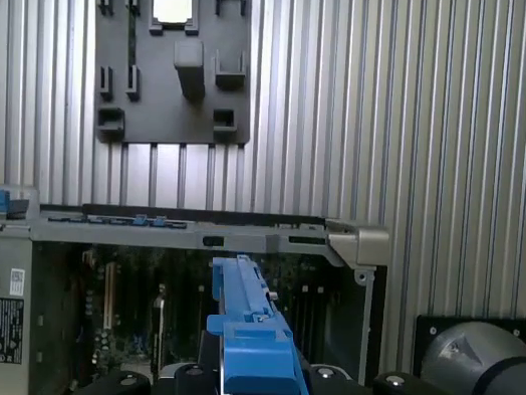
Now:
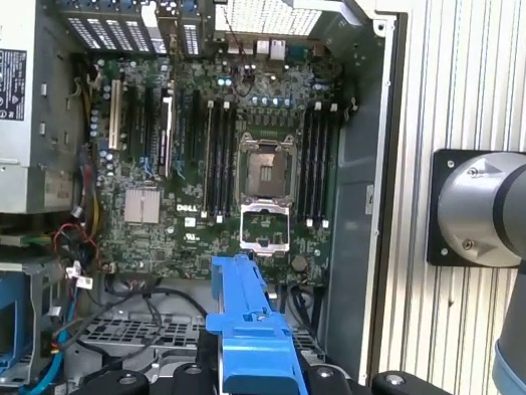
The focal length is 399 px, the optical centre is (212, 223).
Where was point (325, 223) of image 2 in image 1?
out of view
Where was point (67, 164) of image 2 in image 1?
[63, 357]
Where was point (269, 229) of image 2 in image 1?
out of view
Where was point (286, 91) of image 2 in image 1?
[275, 270]
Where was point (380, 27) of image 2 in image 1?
[362, 276]
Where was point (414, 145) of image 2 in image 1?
[398, 310]
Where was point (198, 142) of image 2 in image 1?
[189, 319]
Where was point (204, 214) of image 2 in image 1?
hidden
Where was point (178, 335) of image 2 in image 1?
out of view
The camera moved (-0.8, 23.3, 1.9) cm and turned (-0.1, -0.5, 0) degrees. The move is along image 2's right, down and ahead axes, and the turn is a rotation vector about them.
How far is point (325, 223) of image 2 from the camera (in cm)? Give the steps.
In image 1: out of view, so can't triangulate
Depth by eye: about 50.8 cm
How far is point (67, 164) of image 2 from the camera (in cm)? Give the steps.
In image 1: (63, 357)
Lens distortion: small
With the camera's turn undone = (63, 357) rotated by (0.1, 0.5, 0) degrees = (67, 356)
Shift in y = 356 - 164 = 192 px
Pixels from centre = 356 - 223 = 133 px
Depth = (focal length * move down - pixels from centre * move ahead) / shift = (399 * 23.3 - 133 * 1.9) / 192 = (9296.7 - 252.7) / 192 = 9044 / 192 = 47.1 cm
